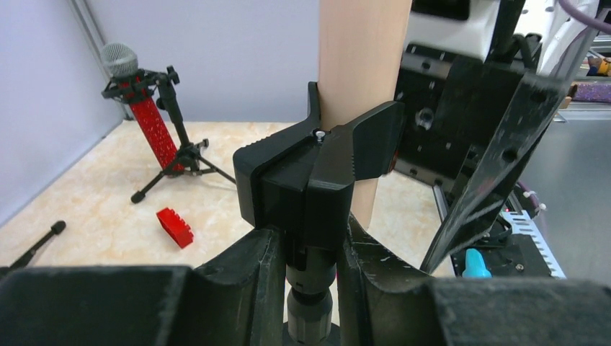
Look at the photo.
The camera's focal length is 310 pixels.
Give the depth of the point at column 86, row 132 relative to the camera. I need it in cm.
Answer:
71.3 cm.
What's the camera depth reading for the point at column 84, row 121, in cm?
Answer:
70.5 cm.
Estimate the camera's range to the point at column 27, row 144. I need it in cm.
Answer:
58.1 cm.
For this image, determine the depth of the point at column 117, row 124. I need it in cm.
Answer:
80.1 cm.
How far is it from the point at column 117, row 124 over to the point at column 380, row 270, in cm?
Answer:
90.5 cm.
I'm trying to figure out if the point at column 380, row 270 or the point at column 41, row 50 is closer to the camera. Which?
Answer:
The point at column 380, row 270.
